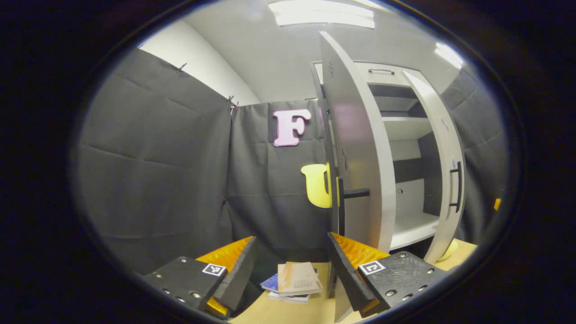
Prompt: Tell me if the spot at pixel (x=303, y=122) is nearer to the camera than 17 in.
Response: No.

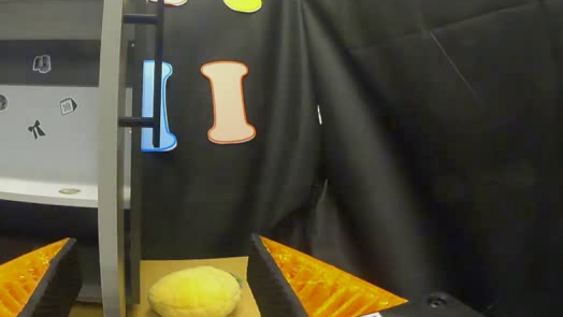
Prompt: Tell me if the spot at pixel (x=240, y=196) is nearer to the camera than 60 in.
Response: Yes.

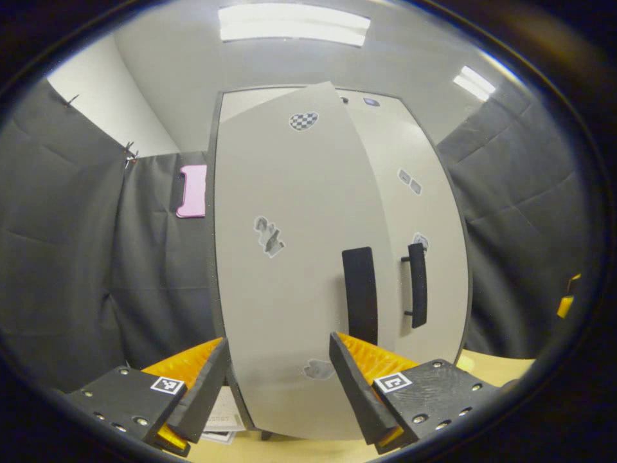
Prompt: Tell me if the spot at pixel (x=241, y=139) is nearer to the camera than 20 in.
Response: Yes.

